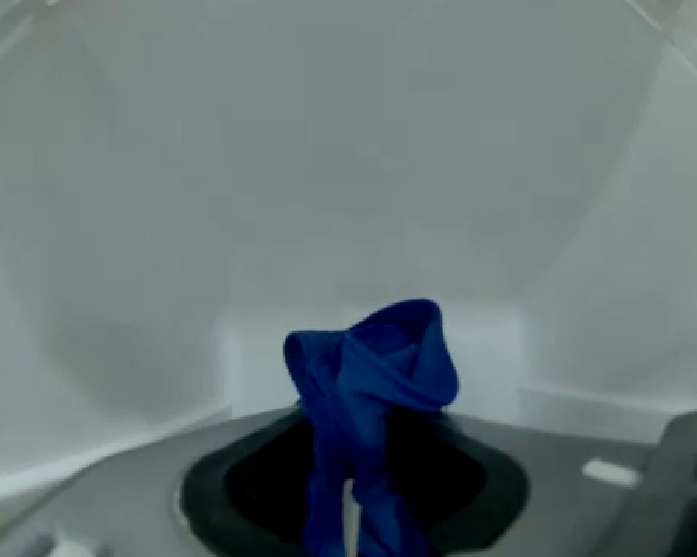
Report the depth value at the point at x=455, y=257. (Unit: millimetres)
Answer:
157 mm
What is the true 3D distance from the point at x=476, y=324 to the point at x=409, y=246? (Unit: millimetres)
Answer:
76 mm
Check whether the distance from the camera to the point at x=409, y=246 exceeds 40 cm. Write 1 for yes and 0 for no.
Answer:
0
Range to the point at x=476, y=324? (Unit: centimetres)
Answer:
16 cm
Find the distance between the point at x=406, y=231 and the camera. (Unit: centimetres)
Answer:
16 cm
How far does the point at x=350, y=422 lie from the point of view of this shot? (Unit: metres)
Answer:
0.08 m
